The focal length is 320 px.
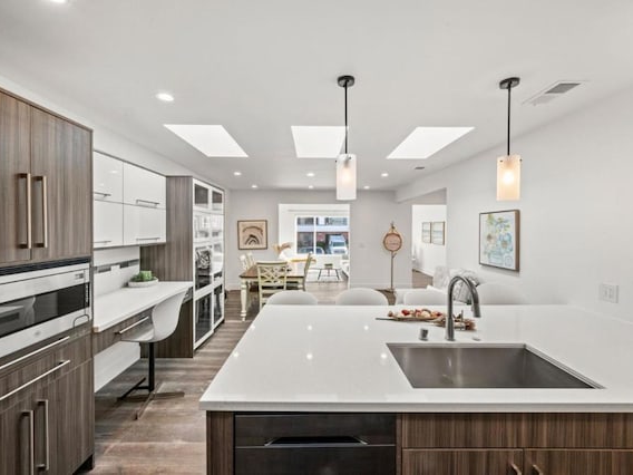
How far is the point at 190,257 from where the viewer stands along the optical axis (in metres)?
3.72

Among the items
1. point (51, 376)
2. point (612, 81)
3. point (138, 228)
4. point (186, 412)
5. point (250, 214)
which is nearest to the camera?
point (51, 376)

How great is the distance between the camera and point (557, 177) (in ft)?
9.18

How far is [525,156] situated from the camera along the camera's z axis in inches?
127

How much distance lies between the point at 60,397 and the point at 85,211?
3.39 feet

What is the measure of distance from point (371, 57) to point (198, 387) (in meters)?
3.05

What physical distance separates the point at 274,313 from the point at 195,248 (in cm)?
202

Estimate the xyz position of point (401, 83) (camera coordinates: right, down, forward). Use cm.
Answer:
(56, -101, 206)

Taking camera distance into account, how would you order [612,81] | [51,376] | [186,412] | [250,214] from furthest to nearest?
[250,214] → [186,412] → [612,81] → [51,376]

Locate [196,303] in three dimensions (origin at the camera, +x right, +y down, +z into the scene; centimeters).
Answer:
(-146, 81, 387)

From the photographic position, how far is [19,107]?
4.88 ft

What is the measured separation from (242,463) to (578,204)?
301 centimetres

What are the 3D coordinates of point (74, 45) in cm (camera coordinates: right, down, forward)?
(-126, -100, 165)

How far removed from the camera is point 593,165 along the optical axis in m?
2.45

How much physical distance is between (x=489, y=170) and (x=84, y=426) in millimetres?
4398

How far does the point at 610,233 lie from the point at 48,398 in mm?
3684

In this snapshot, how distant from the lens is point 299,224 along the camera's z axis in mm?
9064

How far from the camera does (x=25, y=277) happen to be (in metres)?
1.50

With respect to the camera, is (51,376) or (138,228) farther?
(138,228)

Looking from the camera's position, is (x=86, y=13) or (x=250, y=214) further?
(x=250, y=214)

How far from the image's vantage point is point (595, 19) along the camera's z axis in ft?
4.73

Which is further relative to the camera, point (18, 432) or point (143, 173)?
point (143, 173)

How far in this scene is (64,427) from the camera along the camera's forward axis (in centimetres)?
173
